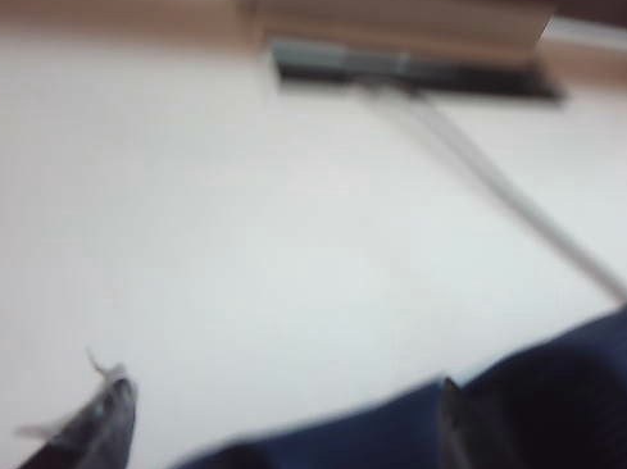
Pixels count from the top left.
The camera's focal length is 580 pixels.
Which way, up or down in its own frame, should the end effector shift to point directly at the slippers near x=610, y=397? Down
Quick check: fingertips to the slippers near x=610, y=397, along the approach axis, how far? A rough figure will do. Approx. 4 inches
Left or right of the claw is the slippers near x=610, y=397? Right
